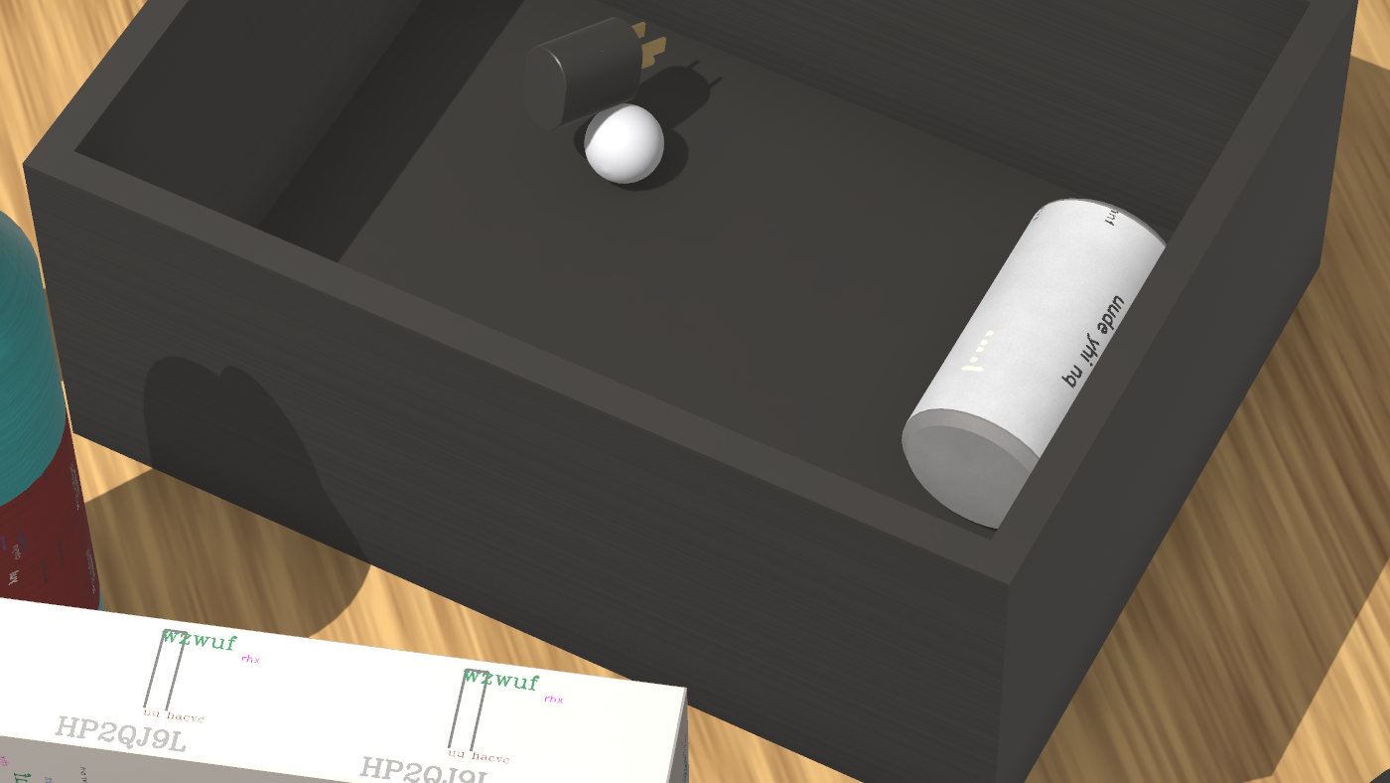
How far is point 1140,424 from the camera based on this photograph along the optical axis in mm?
1856

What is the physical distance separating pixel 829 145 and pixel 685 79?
0.224ft

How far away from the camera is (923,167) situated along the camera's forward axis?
208.0 cm

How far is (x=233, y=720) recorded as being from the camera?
1685 mm

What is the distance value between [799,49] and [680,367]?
0.15 m

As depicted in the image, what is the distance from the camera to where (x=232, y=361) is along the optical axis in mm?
1907

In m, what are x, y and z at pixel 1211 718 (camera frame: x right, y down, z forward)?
(0.194, 0.123, 1.928)

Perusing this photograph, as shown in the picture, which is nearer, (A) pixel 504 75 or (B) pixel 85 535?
(B) pixel 85 535

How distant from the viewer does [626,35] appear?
2046 millimetres

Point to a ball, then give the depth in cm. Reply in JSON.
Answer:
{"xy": [624, 143], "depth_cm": 205.3}

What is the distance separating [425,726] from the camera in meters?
1.68

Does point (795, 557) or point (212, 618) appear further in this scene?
point (212, 618)

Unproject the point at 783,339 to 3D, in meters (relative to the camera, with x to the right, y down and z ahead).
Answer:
(0.035, -0.021, 2.030)

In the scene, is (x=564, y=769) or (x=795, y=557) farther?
(x=795, y=557)

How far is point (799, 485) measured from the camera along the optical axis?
178.6 centimetres

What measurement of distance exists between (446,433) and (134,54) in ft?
0.61

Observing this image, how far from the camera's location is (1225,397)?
198.1 centimetres

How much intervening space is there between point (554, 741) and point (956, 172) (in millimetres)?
473
